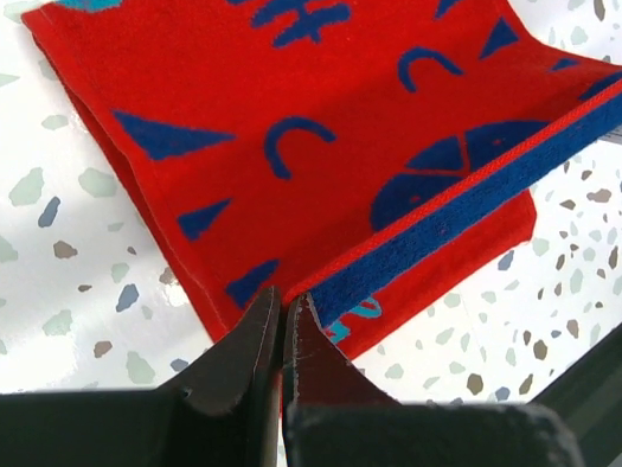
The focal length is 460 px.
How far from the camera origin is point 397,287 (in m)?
0.301

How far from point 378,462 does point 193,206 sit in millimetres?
203

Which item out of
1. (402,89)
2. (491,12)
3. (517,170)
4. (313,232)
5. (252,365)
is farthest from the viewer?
(491,12)

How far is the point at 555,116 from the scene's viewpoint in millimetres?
226

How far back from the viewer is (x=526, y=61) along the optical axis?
0.878 ft

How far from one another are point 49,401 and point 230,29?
9.40 inches

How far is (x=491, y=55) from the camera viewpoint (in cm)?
27.7

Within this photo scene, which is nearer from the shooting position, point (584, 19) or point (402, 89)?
point (402, 89)

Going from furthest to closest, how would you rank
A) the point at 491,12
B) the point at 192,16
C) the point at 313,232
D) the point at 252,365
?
the point at 491,12 > the point at 192,16 > the point at 313,232 > the point at 252,365

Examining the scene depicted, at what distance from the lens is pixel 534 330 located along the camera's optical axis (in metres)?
0.376

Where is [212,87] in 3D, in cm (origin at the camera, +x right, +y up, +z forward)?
(-5.1, 7.6, 23.7)

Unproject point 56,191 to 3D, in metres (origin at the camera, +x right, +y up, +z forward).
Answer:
(-0.126, 0.021, 0.226)

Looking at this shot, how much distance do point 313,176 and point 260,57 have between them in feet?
0.239

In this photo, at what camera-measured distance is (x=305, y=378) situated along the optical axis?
0.078m

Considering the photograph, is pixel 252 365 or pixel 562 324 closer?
pixel 252 365

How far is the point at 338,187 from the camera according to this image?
0.742 feet

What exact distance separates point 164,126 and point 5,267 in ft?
0.335

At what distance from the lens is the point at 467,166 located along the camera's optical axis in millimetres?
221

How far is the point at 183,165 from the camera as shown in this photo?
228mm

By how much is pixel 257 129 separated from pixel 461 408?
8.80 inches

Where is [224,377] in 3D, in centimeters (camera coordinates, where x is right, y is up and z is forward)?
(-1.5, -2.4, 7.9)

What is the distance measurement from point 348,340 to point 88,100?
20.1cm

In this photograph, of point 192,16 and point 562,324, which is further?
point 562,324
